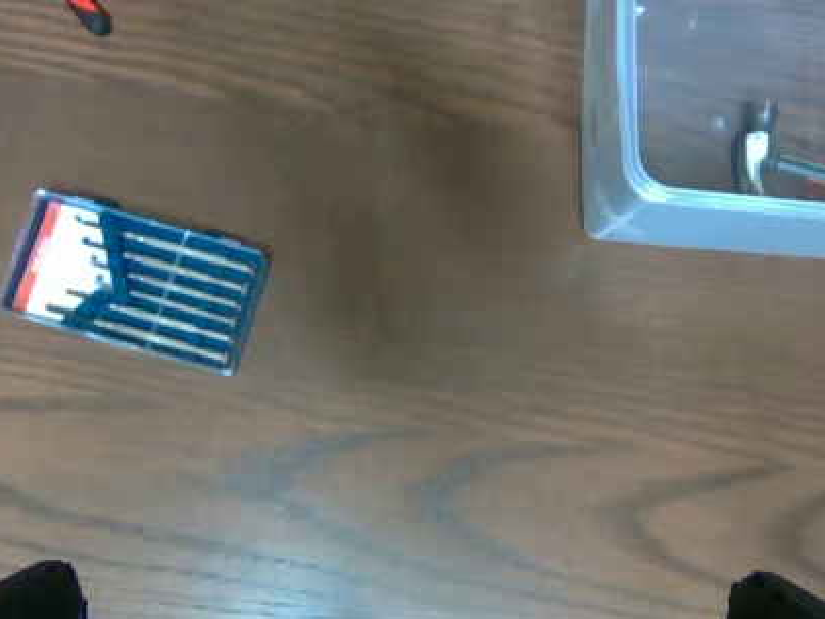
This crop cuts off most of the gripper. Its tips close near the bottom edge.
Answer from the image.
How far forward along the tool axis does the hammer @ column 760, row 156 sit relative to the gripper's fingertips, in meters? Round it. Something like 0.34 m.
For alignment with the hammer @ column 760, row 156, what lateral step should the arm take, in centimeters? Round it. Estimate: 21 cm to the right.
